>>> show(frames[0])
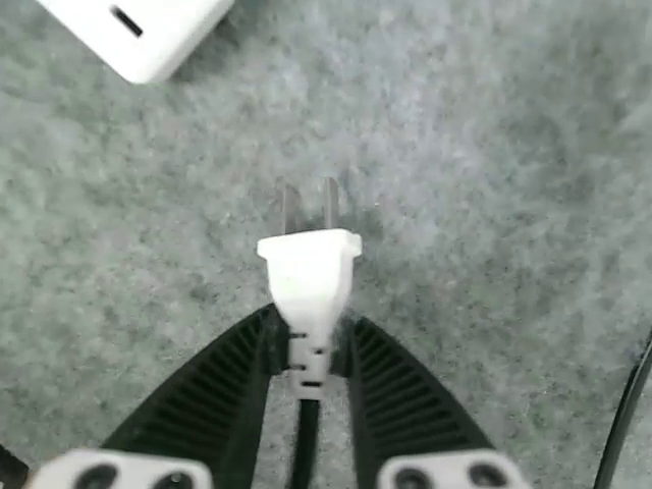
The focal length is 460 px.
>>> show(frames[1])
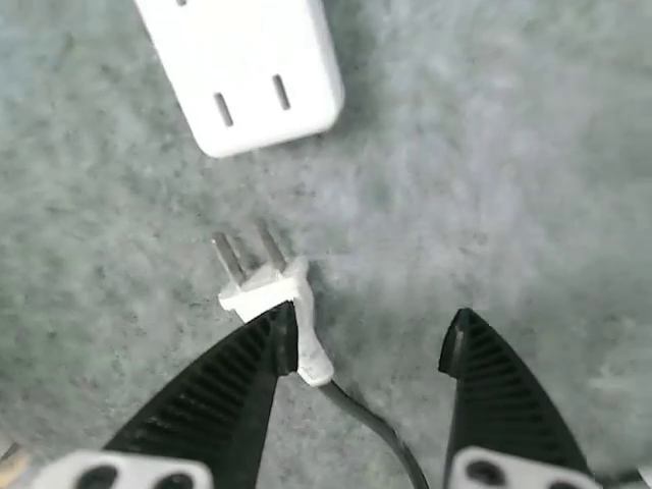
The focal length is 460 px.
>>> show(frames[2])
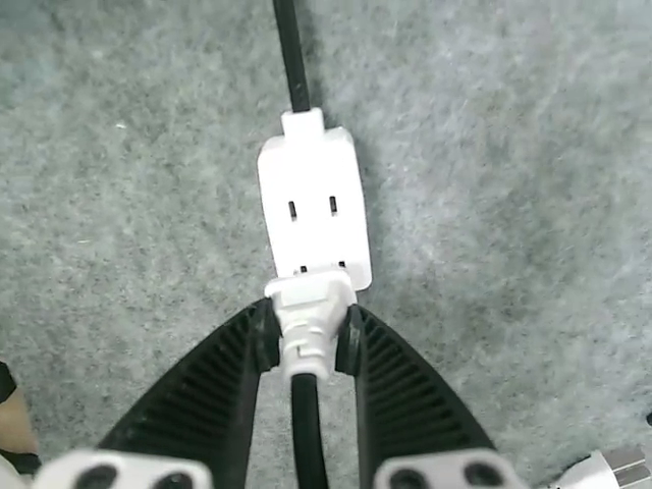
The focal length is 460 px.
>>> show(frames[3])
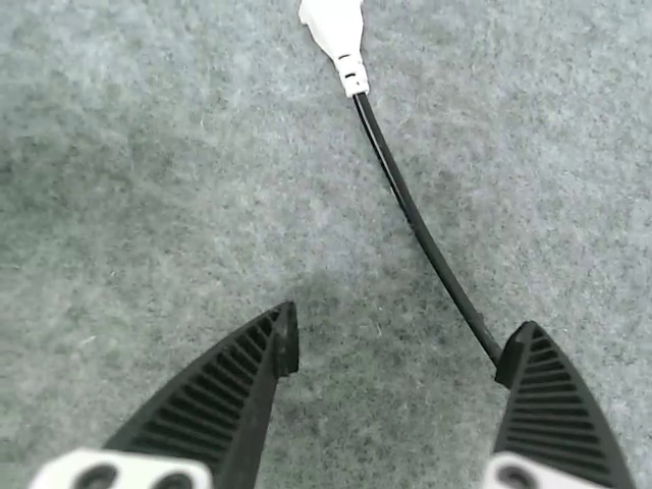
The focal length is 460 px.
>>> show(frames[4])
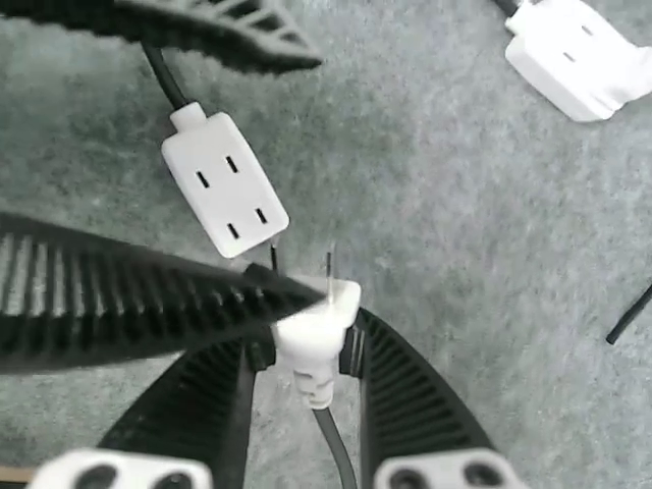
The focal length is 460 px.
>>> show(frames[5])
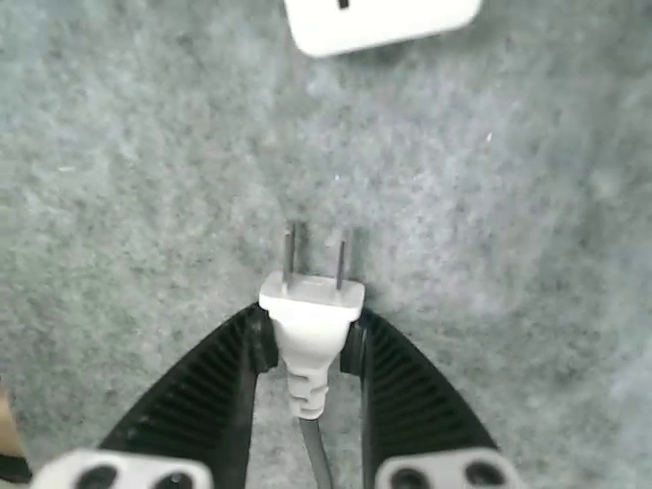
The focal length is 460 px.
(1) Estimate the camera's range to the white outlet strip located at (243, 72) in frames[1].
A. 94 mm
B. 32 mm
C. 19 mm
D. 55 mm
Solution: A
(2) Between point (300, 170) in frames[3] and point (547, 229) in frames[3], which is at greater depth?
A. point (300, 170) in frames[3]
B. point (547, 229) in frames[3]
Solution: B
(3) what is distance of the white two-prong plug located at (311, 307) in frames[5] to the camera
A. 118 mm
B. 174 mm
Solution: A
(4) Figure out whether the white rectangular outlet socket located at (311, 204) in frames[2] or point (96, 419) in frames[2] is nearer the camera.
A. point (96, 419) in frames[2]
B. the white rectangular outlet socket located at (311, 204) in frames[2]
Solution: B
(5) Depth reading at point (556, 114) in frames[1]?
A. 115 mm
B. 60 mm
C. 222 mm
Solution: A
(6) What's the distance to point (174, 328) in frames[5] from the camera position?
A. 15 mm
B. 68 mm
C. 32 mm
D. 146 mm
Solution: D
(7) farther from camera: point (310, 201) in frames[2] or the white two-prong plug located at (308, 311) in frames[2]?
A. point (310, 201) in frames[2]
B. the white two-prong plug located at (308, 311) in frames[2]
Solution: A
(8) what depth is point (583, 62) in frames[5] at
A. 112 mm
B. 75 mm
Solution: A
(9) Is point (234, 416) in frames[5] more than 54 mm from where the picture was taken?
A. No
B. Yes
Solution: B
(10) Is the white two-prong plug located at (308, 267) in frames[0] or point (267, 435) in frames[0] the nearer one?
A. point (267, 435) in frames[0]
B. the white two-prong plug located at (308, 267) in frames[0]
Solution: B
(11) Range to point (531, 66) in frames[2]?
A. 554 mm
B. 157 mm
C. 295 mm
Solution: B
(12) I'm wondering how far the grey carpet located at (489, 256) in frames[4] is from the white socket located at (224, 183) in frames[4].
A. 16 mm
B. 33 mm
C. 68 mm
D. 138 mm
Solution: D
